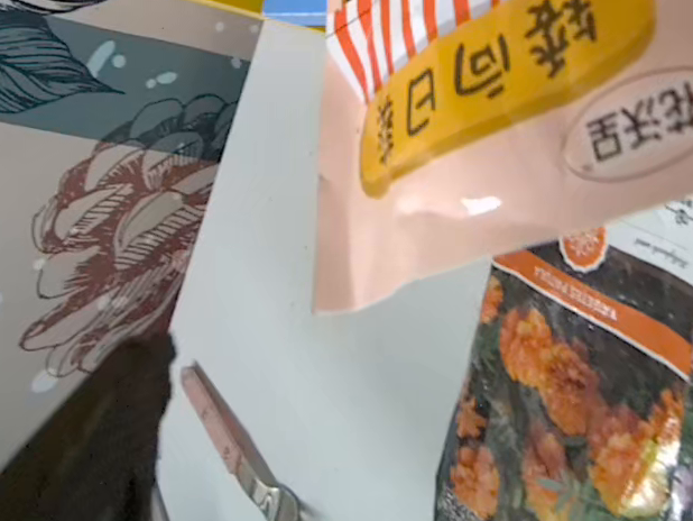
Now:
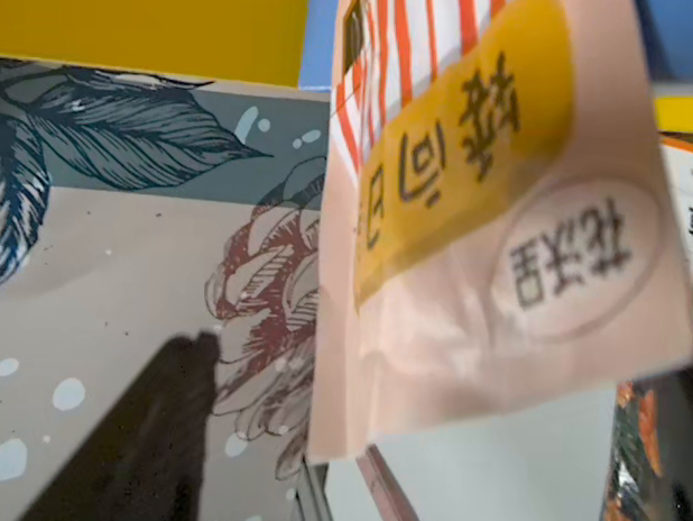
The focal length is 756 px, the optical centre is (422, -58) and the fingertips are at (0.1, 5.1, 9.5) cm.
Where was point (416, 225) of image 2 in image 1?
[477, 111]
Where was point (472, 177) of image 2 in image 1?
[542, 74]
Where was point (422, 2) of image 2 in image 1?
out of view
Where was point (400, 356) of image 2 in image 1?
[452, 209]
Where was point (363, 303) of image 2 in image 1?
[400, 179]
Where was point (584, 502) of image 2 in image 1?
[439, 408]
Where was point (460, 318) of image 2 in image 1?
[524, 175]
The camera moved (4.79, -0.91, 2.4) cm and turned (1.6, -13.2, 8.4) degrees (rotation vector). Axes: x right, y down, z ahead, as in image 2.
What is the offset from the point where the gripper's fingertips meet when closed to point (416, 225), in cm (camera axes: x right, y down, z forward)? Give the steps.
Match in image 1: (477, 111)
Lens distortion: small
With the camera's turn undone = (477, 111) rotated by (-1.6, 13.2, -8.4) degrees = (686, 119)
Parallax in x = 686 - 416 = 270 px
Pixels from centre = 686 - 422 = 264 px
Depth = (focal length × move right - pixels from centre × move ahead) / parallax = (756 × 4.79 - 264 × 2.4) / 270 = (3621.24 - 633.6) / 270 = 2987.64 / 270 = 11.1 cm
Right of the camera ≈ -0.1 cm
Down from the camera ≈ 3.9 cm
From the fingertips = (right, down, depth) - fingertips = (-0.1, 3.9, 11.1) - (0.1, 5.1, 9.5) = (-0.2, -1.2, 1.6) cm
Between the fingers? no
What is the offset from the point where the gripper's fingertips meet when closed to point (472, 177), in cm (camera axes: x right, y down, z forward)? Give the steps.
Match in image 1: (542, 74)
Lens distortion: small
With the camera's turn undone = (542, 74) rotated by (-1.6, 13.2, -8.4) degrees = (753, 72)
Parallax in x = 753 - 472 = 281 px
Pixels from centre = 753 - 422 = 331 px
Depth = (focal length × move right - pixels from centre × move ahead) / parallax = (756 × 4.79 - 331 × 2.4) / 281 = (3621.24 - 794.4) / 281 = 2826.84 / 281 = 10.1 cm
Right of the camera ≈ 0.7 cm
Down from the camera ≈ 2.9 cm
From the fingertips = (right, down, depth) - fingertips = (0.7, 2.9, 10.1) - (0.1, 5.1, 9.5) = (0.6, -2.2, 0.6) cm
Between the fingers? maybe
